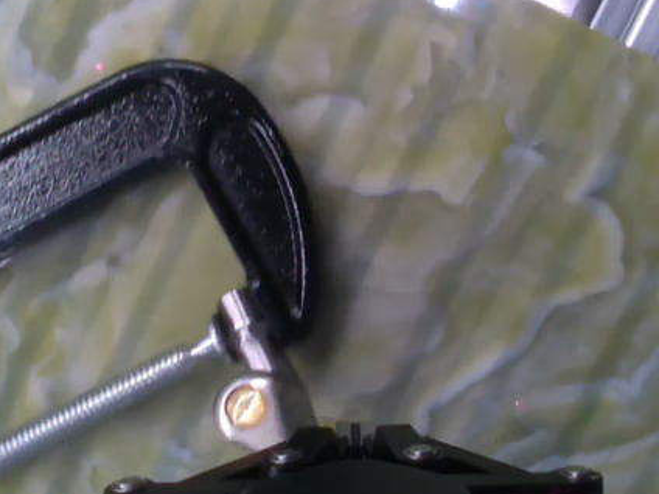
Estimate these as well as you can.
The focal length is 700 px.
Pixel <536, 243> has a depth from the camera of 12 inches.
The photo places pixel <498, 344> at a depth of 13 inches.
The straight-line distance between pixel <557, 50> and pixel <123, 400> is 10 inches.
